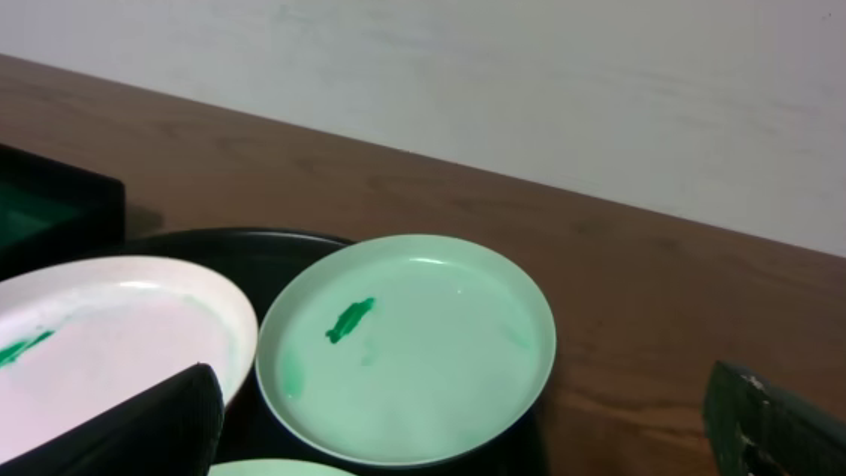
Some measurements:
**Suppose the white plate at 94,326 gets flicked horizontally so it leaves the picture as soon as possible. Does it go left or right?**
left

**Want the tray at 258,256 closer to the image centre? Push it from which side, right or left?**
left

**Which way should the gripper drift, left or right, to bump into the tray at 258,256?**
left

